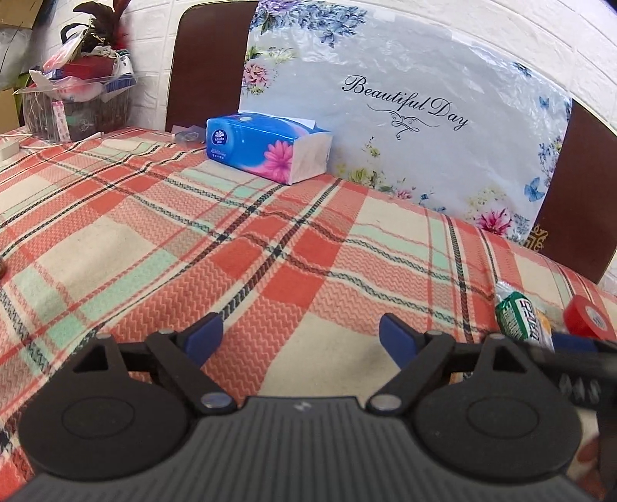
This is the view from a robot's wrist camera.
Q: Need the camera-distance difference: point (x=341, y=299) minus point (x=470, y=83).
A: About -93 mm
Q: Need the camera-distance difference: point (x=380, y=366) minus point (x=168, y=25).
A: About -235 mm
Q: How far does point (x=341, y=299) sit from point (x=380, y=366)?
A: About 54 mm
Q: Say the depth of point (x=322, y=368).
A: About 142 mm
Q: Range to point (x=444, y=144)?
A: About 333 mm
